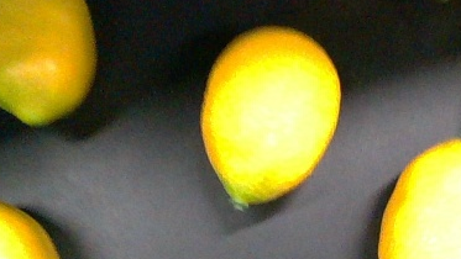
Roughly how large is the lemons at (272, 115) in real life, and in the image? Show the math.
True size ≈ 7.3 cm
Edge pixels: (241, 36), (300, 183)
Size in the image = √((300 - 241)² + (183 - 36)²) = 158 px
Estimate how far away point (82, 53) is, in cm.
22.7
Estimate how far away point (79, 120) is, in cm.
25.8
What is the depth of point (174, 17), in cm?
27.6
